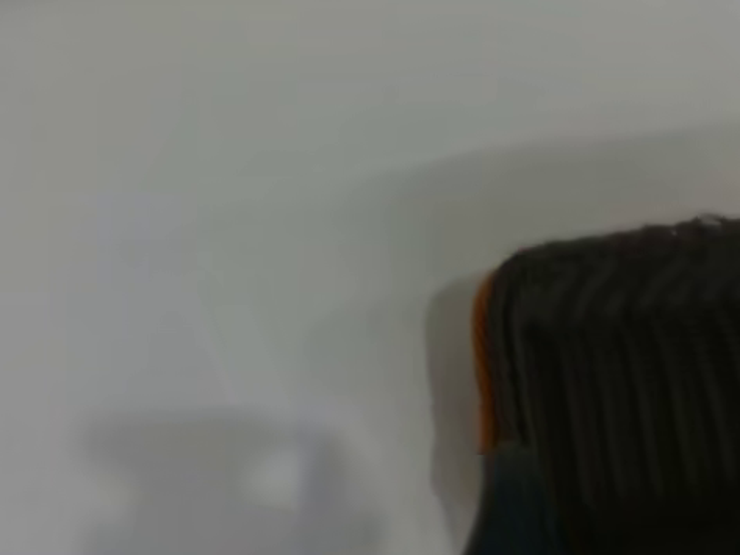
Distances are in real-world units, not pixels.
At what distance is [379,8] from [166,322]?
0.792ft

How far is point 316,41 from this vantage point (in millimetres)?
612

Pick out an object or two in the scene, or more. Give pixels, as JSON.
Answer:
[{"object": "brown basket", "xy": [484, 375]}, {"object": "black basket", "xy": [711, 405]}]

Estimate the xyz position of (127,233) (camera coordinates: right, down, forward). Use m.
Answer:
(-0.144, -0.026, 0.578)

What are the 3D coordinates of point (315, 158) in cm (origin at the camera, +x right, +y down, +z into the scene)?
(-3.4, -7.4, 59.9)

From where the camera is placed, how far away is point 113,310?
1.865 ft

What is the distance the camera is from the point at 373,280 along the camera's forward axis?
587 millimetres

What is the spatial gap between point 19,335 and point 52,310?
22mm

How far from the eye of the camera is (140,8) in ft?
1.980

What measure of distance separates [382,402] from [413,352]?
0.118 ft

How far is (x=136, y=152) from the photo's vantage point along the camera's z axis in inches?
23.13

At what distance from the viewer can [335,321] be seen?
0.580 metres

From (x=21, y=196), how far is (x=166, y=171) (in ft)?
0.275

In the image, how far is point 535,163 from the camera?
0.611 m

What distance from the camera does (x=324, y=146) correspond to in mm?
601
